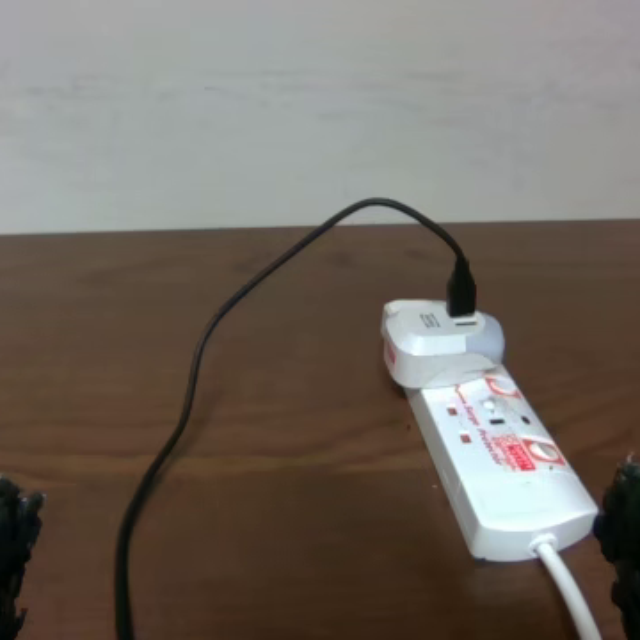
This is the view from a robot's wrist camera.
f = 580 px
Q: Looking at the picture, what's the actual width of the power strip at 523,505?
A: I'd estimate 0.067 metres.
